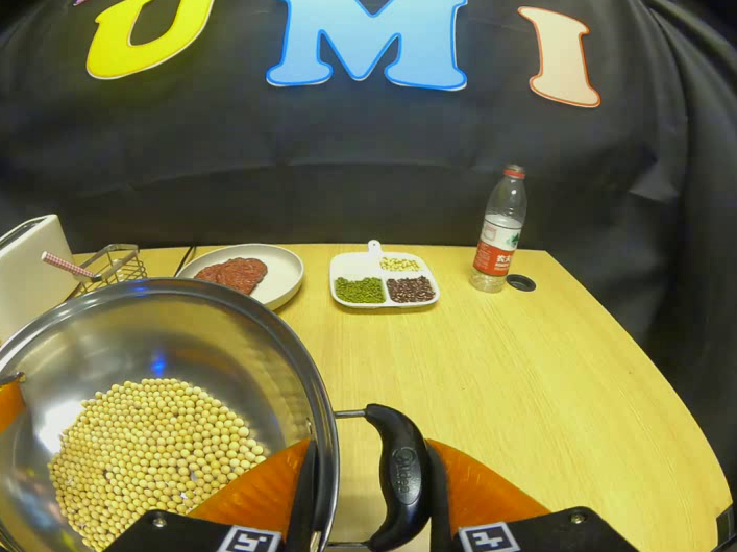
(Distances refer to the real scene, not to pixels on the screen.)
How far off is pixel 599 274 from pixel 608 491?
0.63 meters

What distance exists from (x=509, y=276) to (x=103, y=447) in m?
0.63

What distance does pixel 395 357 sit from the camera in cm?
38.2

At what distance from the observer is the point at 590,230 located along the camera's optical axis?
0.64 meters

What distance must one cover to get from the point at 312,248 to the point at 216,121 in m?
0.34

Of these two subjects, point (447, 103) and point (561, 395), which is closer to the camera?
point (561, 395)

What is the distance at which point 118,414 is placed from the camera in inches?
6.68

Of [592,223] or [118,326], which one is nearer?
[118,326]

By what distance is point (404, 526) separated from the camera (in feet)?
0.26

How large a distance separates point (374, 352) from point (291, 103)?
18.98 inches

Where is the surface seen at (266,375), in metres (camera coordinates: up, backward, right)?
(-0.064, -0.177, -0.059)

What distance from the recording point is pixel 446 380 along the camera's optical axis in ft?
1.15

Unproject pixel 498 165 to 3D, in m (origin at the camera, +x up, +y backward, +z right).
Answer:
(0.246, -0.579, 0.248)

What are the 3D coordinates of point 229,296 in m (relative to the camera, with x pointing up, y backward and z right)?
(-0.013, -0.192, -0.085)

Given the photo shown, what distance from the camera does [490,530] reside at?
0.05 m

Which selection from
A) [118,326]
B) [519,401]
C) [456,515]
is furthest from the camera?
[519,401]

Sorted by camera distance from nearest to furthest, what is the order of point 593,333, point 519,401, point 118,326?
point 118,326 < point 519,401 < point 593,333

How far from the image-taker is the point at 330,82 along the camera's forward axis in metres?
0.49

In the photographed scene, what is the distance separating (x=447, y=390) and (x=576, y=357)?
205 millimetres

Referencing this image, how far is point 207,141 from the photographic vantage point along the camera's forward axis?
51.8cm

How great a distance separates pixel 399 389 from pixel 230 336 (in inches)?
8.27

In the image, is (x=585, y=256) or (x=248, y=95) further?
(x=585, y=256)

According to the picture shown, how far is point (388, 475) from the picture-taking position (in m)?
0.10
